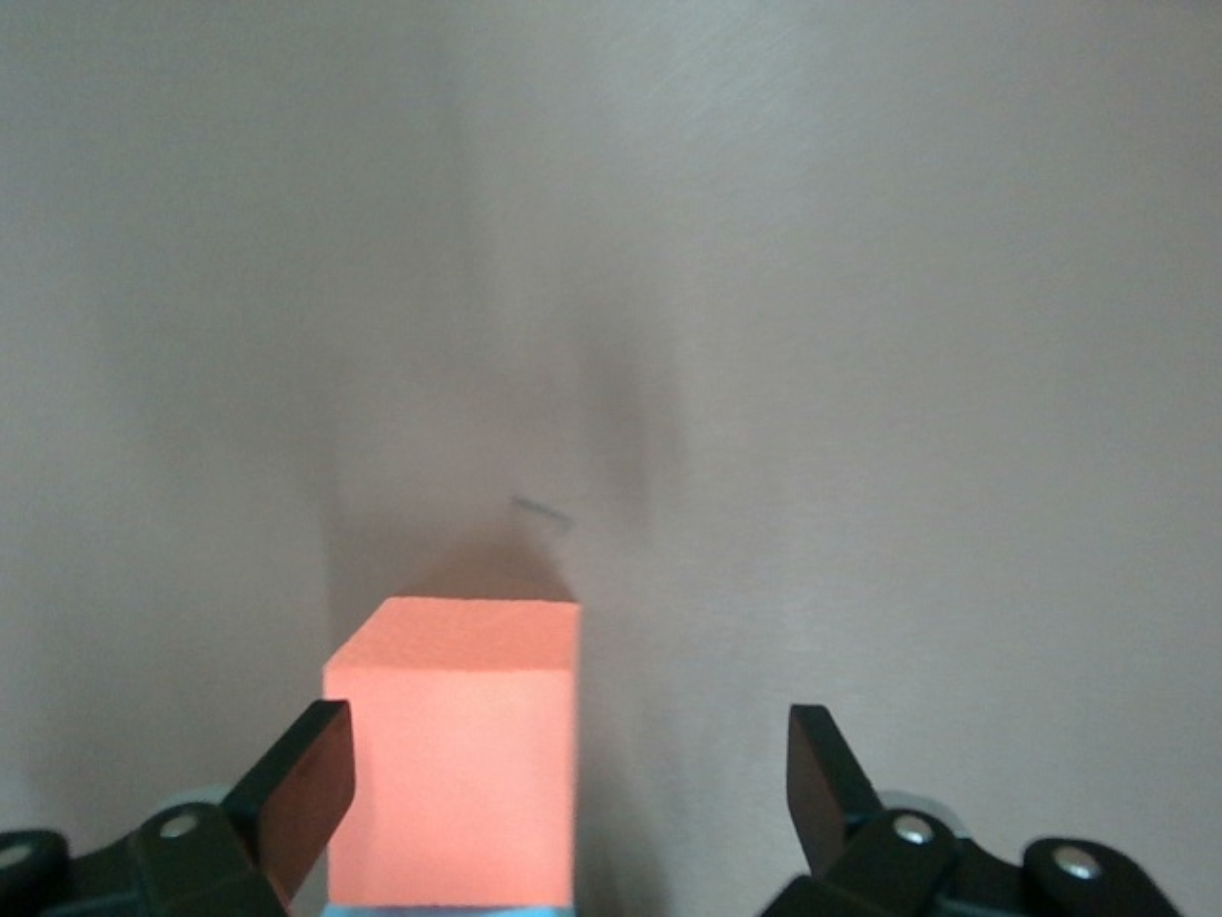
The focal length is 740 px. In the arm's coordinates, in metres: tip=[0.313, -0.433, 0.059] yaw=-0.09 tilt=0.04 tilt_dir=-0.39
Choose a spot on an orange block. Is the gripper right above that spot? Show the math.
Orange block: at (461, 686)
Going straight down, the gripper lands at: (572, 720)
Error right in the picture ≈ -0.026 m
Error up in the picture ≈ 0.011 m
Picture right, in the arm's axes = (cos(yaw), sin(yaw)) = (cos(-0.09), sin(-0.09)) = (0.996, -0.090)
Picture up, in the arm's axes = (-sin(yaw), cos(yaw)) = (0.090, 0.996)
Move = error right × picture right + error up × picture up = -0.026 × (0.996, -0.090) + 0.011 × (0.090, 0.996) = (-0.025, 0.013) m
Target = tip + move = (0.313, -0.433) + (-0.025, 0.013) = (0.288, -0.420) m
Length of the move = √((-0.025)² + 0.013²) = 0.028 m
Lined up (within 0.02 m)? 0.028 ≥ 0.02, so no
